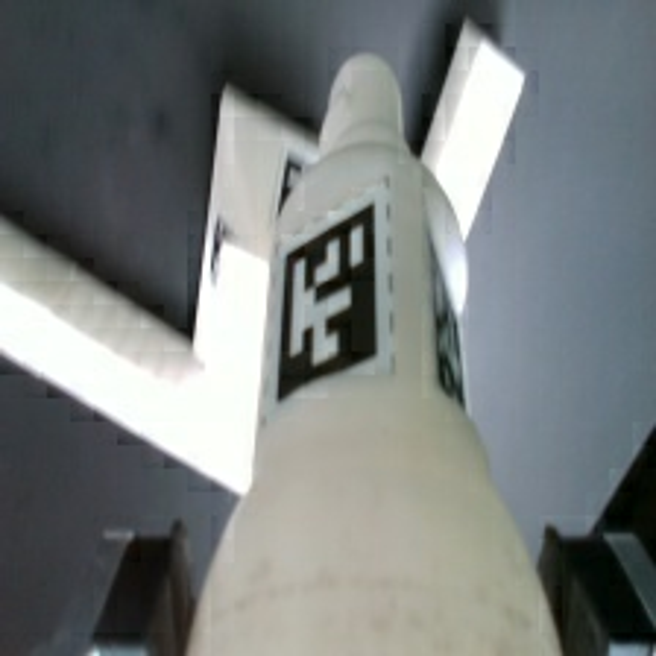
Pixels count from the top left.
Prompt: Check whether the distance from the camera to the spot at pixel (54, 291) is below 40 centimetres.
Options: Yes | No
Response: Yes

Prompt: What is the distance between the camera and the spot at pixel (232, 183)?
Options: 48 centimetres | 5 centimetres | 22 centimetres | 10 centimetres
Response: 22 centimetres

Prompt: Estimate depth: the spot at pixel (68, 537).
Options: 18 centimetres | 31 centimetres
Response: 31 centimetres

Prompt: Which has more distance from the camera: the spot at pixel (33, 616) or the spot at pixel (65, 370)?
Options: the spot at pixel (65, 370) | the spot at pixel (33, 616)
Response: the spot at pixel (33, 616)

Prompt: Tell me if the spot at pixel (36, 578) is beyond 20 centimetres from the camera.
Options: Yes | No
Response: Yes

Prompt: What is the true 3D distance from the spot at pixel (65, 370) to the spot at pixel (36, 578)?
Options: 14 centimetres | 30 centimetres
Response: 14 centimetres

